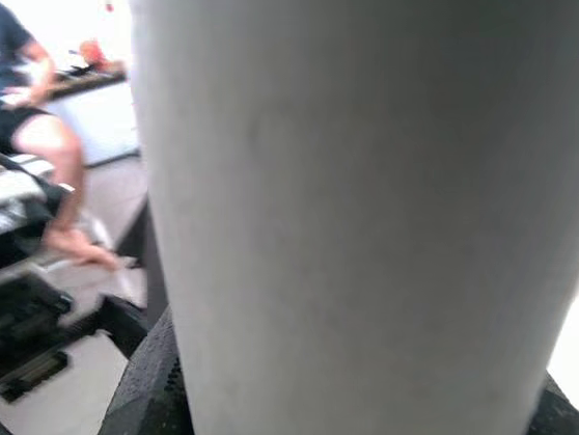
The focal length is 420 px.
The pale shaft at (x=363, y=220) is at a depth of 4.4 centimeters.
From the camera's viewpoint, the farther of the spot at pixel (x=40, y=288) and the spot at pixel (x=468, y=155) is the spot at pixel (x=40, y=288).
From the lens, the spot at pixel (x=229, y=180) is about 4.6 centimeters away.
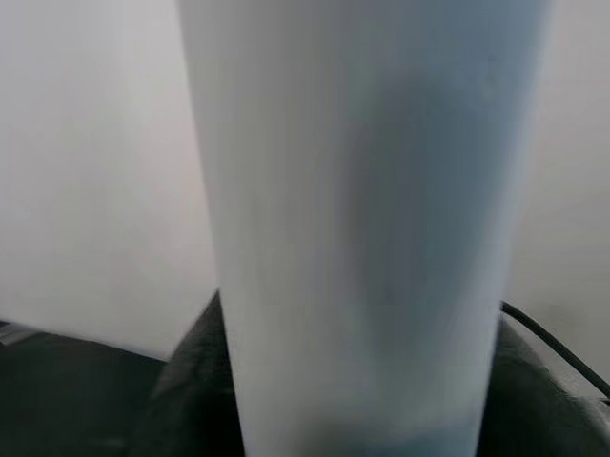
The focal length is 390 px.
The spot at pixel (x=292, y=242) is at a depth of 6.0 centimeters.
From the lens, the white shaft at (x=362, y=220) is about 5.7 centimeters away.
